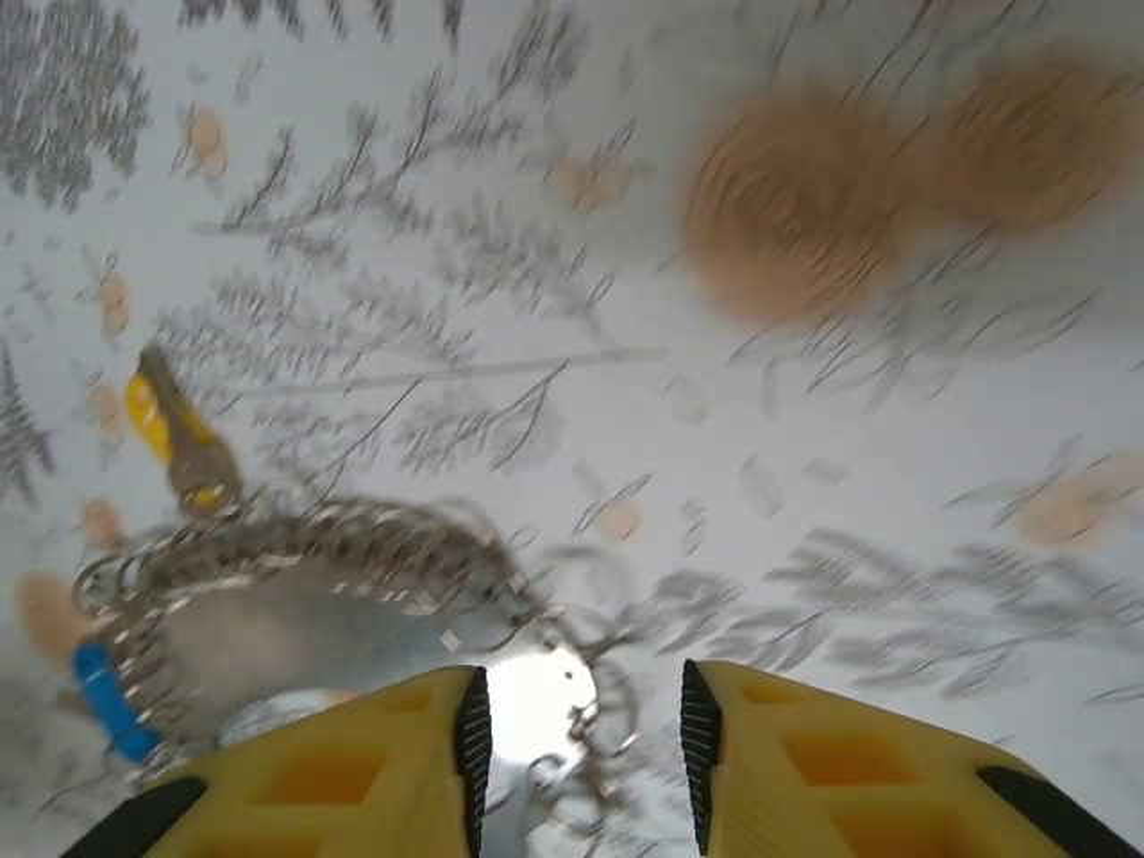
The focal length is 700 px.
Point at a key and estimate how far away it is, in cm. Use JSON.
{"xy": [201, 472], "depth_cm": 21.0}
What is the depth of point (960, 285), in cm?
13.0
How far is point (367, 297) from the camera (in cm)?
17.8
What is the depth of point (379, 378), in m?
0.182
